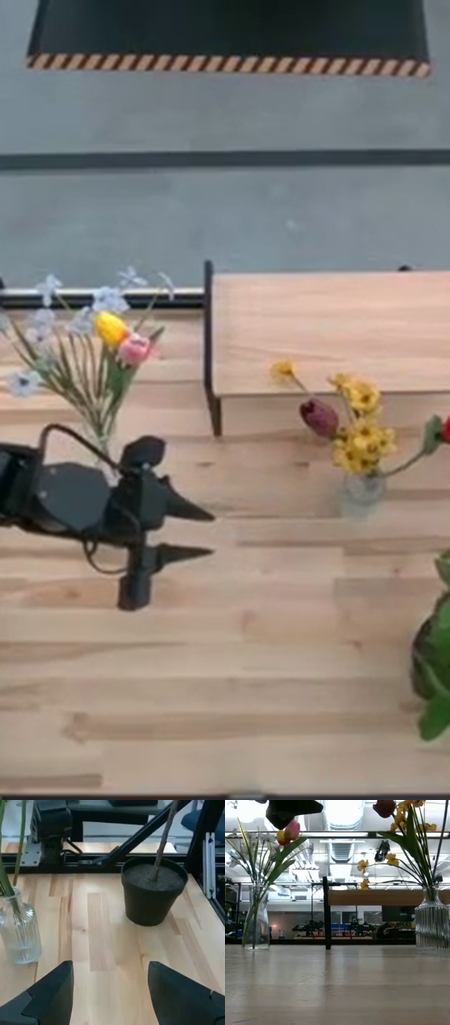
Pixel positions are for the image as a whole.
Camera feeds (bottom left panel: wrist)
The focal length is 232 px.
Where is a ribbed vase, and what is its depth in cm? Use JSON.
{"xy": [19, 932], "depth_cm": 34.3}
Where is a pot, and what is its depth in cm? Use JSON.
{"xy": [153, 890], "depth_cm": 39.4}
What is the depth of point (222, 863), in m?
0.62
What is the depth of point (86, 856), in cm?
61.1
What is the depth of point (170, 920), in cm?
47.5
